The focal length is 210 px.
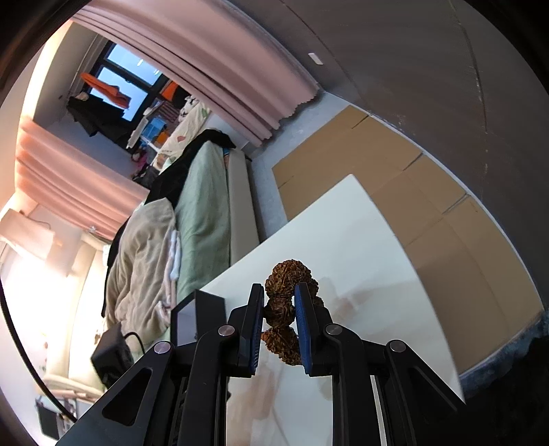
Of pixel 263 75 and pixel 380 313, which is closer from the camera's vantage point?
pixel 380 313

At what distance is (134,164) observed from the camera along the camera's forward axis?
2.00m

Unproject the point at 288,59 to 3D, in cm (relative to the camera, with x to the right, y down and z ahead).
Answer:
(7.1, -115.9, 102.9)

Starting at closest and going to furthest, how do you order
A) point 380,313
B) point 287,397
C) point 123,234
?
1. point 380,313
2. point 287,397
3. point 123,234

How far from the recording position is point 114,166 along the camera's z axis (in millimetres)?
1573

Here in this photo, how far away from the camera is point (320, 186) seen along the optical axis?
921 millimetres

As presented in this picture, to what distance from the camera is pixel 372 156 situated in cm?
77.4

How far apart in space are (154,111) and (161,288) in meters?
1.84

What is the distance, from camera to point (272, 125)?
1.38 m

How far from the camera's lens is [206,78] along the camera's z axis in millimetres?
1023

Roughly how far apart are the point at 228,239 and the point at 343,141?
0.72 metres

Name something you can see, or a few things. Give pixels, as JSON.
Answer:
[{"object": "brown beaded bracelet", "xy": [281, 308]}]

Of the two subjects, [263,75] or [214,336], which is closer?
[214,336]

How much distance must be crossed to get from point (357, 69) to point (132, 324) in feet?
3.81

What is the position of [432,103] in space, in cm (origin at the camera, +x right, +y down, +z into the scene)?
(39.9, -34.2, 35.0)

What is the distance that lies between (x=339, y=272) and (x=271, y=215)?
2.920 ft

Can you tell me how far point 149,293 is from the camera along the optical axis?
19.98 inches

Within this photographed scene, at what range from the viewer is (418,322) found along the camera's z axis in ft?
0.44
